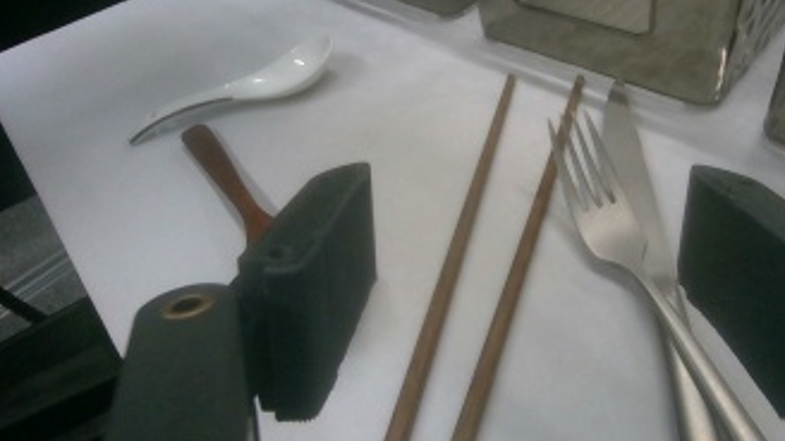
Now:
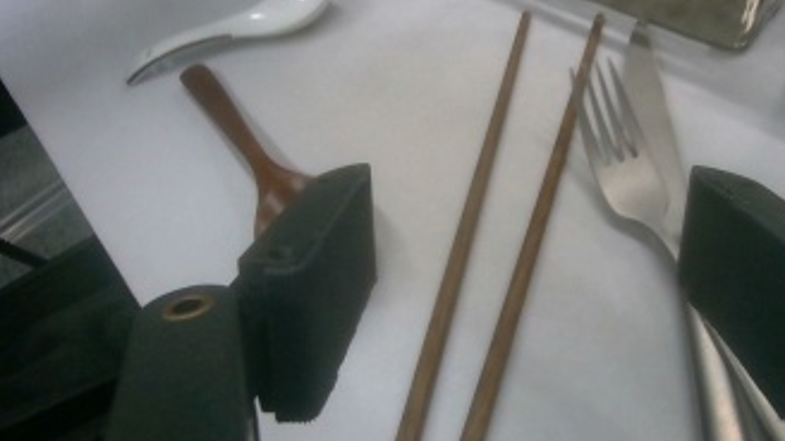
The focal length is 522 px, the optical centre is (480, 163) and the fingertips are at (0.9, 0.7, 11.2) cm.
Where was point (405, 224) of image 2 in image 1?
[391, 272]
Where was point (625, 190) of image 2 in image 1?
[604, 234]
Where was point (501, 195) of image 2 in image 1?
[484, 241]
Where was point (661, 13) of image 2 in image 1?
[638, 74]
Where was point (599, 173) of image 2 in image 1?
[578, 218]
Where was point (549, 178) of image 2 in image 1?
[530, 224]
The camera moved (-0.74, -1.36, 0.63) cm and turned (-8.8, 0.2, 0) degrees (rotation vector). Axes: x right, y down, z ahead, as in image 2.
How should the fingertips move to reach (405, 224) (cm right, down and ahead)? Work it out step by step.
Match in image 1: (391, 272)
Lens distortion: small
With the camera's turn undone = (391, 272) rotated by (8.8, -0.2, 0) degrees = (391, 190)
Parallax in y = 190 - 224 = -34 px
Pixels from centre = 190 - 163 = 27 px
Depth = (focal length * move down - pixels from centre * move ahead) / parallax = (522 * (-1.36) - 27 * 0.63) / (-34) = (-709.92 - 17.01) / (-34) = -726.93 / (-34) = 21.4 cm
Right of the camera = (x - centre x) * depth / focal length = (405 - 480) * 21.4 / 522 = -3.1 cm
Down from the camera = (y - centre y) * depth / focal length = (224 - 163) * 21.4 / 522 = 2.5 cm
From the fingertips = (right, down, depth) - fingertips = (-3.1, 2.5, 21.4) - (0.9, 0.7, 11.2) = (-4.0, 1.8, 10.2) cm
Between the fingers? no
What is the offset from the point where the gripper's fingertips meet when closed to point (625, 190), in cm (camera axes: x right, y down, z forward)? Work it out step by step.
Match in image 1: (604, 234)
Lens distortion: small
With the camera's turn undone = (604, 234) rotated by (8.8, -0.2, 0) degrees = (601, 153)
Parallax in y = 153 - 190 = -37 px
Pixels from centre = 153 - 163 = -10 px
Depth = (focal length * move down - pixels from centre * move ahead) / parallax = (522 * (-1.36) - (-10) * 0.63) / (-37) = (-709.92 - (-6.3)) / (-37) = -703.62 / (-37) = 19.0 cm
Right of the camera = (x - centre x) * depth / focal length = (625 - 480) * 19.0 / 522 = 5.3 cm
Down from the camera = (y - centre y) * depth / focal length = (190 - 163) * 19.0 / 522 = 1.0 cm
From the fingertips = (right, down, depth) - fingertips = (5.3, 1.0, 19.0) - (0.9, 0.7, 11.2) = (4.4, 0.3, 7.8) cm
Between the fingers? no
